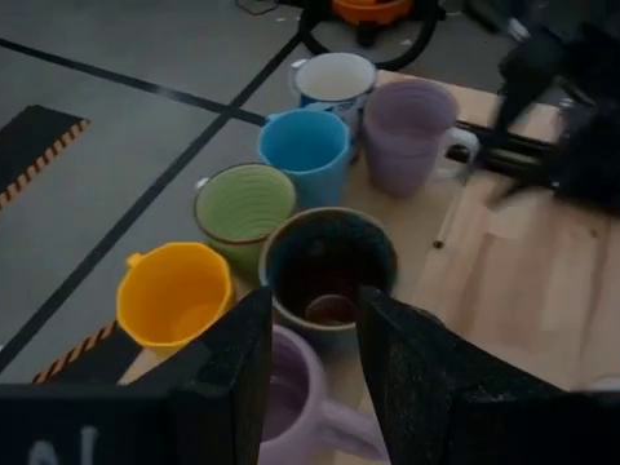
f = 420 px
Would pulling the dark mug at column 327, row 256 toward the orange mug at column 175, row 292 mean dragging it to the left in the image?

Yes

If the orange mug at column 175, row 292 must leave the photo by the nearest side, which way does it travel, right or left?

Left

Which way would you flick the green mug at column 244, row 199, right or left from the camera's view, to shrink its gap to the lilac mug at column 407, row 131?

Right

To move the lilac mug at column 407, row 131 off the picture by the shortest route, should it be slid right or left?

Right

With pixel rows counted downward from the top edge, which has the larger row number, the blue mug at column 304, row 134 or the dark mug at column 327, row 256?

The dark mug

